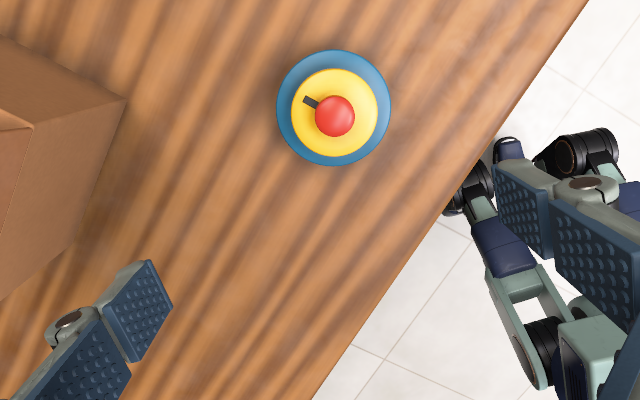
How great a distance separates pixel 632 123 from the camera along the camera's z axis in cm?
136.8

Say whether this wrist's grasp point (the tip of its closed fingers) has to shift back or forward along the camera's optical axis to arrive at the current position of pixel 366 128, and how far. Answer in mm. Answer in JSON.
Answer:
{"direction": "forward", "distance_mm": 286}

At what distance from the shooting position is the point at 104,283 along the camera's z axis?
59.5 cm

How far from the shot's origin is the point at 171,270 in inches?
23.15

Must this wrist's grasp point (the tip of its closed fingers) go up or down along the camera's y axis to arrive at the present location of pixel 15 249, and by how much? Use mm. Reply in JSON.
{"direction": "down", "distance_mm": 33}

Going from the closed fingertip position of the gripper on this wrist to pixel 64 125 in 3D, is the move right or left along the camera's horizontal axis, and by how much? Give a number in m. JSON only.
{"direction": "left", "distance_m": 0.236}

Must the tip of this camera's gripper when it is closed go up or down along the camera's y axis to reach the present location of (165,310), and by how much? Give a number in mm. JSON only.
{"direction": "down", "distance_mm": 29}

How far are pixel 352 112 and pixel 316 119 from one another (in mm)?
38

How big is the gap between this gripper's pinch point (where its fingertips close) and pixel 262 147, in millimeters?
375

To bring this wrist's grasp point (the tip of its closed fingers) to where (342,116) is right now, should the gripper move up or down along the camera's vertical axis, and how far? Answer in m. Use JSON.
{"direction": "up", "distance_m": 0.102}

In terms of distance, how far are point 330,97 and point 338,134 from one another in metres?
0.039

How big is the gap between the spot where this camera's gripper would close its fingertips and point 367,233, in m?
0.405

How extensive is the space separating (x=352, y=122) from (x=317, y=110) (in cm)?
3.8

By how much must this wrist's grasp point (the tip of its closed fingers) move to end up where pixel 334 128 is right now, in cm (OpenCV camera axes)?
(1.4, -9.0, 26.7)

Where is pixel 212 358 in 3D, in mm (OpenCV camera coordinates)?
(-163, 241, 640)

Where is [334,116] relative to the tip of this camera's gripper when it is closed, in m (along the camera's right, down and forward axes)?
(0.014, -0.102, 0.263)

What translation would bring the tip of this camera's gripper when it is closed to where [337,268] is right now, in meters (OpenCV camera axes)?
(0.023, 0.079, 0.418)

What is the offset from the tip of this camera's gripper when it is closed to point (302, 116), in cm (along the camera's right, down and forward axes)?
(-2.0, -10.5, 28.1)

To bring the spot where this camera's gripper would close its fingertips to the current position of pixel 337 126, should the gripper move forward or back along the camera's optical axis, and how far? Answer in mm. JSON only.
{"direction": "forward", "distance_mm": 267}

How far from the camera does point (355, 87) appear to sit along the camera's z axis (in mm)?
440
